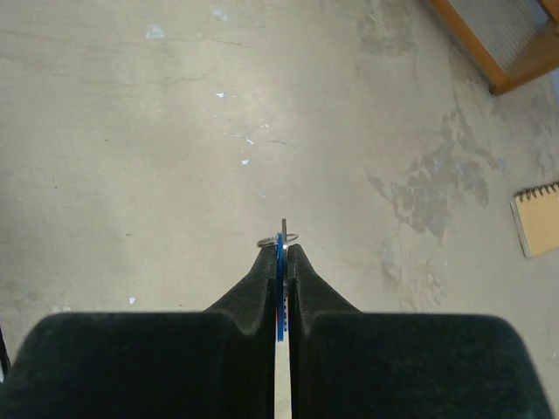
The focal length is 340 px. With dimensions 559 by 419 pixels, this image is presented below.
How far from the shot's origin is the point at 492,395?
29 mm

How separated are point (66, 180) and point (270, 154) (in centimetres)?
18.7

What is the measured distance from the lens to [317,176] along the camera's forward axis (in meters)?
0.366

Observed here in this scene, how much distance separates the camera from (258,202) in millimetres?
344

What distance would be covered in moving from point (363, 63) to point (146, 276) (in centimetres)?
33.0

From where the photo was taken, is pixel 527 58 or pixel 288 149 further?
pixel 527 58

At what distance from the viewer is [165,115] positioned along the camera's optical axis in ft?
1.067

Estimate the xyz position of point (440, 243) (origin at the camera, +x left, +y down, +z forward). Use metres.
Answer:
(-0.185, 0.034, 0.406)

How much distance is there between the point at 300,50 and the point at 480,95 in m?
0.253

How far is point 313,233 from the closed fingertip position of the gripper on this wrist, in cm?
21.1

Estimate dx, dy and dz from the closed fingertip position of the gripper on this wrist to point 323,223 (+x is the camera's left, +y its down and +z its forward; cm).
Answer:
(-4.1, -0.5, 21.3)

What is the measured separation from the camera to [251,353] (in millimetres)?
47

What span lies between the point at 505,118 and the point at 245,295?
0.503 meters

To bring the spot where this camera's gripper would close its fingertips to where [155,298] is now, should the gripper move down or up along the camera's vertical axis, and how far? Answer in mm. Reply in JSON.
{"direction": "down", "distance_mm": 60}

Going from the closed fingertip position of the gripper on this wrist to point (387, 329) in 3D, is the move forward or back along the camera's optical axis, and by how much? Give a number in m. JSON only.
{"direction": "back", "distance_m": 0.117}

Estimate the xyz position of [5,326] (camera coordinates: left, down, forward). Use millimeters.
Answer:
(224, 90, 271)

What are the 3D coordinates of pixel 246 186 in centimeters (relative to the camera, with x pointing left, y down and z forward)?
(3.8, -2.8, 34.2)

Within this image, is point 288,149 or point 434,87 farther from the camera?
point 434,87

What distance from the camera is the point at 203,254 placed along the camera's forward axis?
32.3cm

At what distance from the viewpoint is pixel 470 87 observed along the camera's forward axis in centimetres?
44.4

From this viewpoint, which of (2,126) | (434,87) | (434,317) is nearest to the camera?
(434,317)

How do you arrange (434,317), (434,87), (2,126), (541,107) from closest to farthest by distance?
(434,317), (2,126), (434,87), (541,107)

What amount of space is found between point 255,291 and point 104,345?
6.0 cm

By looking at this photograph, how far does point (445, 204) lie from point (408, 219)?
0.057m

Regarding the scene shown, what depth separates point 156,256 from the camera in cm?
31.1

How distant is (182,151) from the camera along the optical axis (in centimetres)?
32.7

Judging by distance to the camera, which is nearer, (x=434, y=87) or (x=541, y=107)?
(x=434, y=87)
